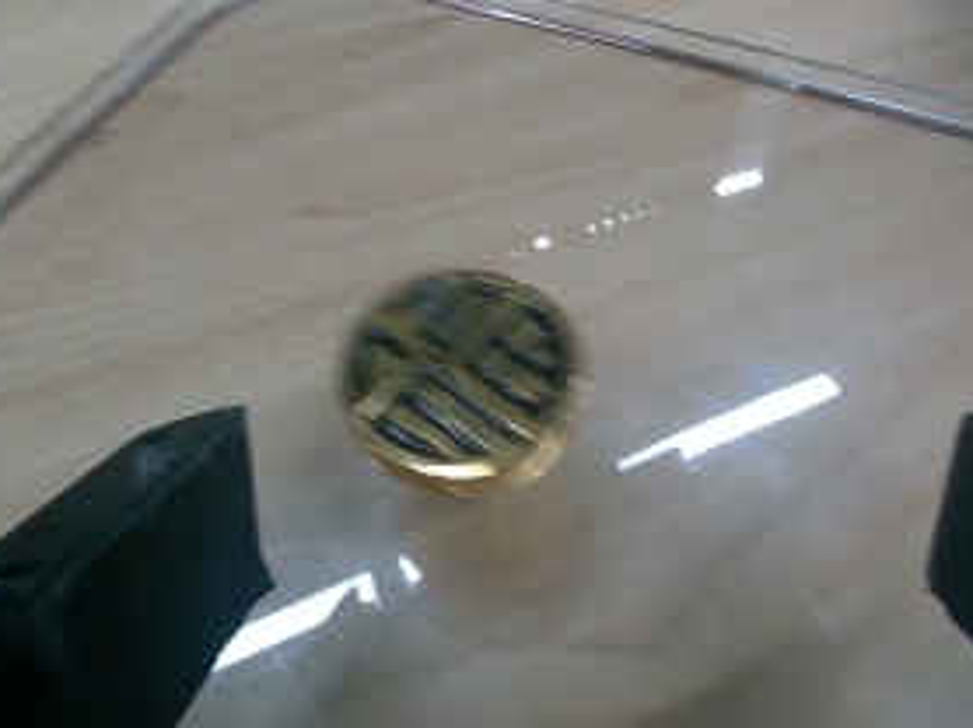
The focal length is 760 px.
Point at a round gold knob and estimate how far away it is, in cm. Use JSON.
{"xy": [460, 386], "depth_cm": 10.0}
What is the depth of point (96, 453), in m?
0.14
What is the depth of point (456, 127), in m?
0.18
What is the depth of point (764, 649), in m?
0.12
